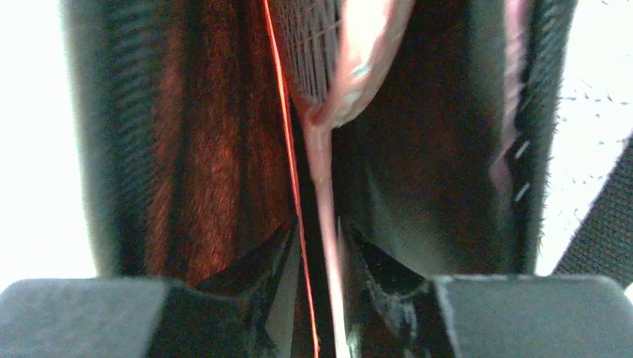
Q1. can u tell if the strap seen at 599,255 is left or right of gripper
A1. right

